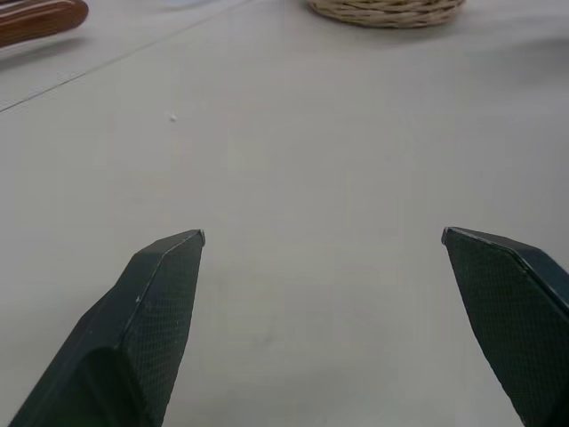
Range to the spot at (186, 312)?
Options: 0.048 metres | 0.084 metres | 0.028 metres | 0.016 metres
0.084 metres
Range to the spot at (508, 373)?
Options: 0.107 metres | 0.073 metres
0.073 metres
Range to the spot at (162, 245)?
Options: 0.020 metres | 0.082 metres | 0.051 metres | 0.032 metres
0.082 metres
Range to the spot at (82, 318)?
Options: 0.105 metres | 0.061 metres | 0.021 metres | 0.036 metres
0.061 metres
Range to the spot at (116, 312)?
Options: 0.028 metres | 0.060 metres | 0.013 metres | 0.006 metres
0.060 metres
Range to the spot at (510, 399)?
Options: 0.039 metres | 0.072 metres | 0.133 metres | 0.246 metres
0.072 metres
